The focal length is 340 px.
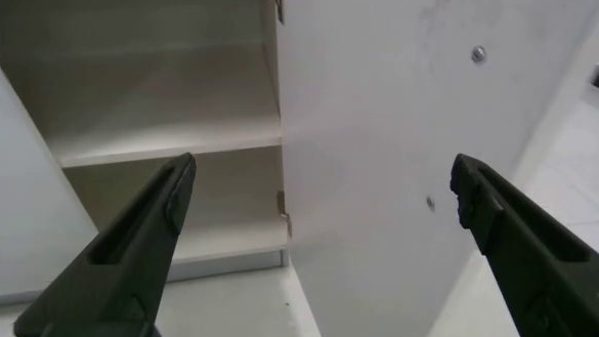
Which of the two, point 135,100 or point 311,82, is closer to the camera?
point 311,82

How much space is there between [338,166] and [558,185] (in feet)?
3.300

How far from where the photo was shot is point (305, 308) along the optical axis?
2.410 ft

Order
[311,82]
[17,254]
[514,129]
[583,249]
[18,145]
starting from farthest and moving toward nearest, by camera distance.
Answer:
[17,254], [18,145], [311,82], [514,129], [583,249]

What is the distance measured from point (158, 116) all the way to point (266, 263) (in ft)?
1.386

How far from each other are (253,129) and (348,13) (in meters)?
0.354

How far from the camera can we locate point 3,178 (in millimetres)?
523

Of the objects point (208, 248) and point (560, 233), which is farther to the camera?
point (208, 248)

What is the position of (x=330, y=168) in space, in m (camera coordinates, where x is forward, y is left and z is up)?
(0.347, -0.031, 0.000)

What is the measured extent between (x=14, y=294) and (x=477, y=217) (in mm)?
926

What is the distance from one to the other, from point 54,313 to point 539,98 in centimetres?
15.0

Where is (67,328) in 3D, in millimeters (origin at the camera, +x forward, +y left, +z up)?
(60, 42, -29)

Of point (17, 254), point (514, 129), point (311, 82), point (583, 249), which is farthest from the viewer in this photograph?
point (17, 254)

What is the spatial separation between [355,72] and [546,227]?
0.597 feet

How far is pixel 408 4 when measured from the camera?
177mm

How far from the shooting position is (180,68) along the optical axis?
0.776 m

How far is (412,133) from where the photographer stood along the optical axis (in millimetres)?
187

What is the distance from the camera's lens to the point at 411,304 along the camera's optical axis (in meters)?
0.227

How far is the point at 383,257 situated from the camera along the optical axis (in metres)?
0.259

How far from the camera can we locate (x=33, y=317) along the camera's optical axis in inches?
2.46

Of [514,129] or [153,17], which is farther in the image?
[153,17]

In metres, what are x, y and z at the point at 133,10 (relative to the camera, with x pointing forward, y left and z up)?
(0.779, 0.388, 0.368)

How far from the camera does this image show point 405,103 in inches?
7.37
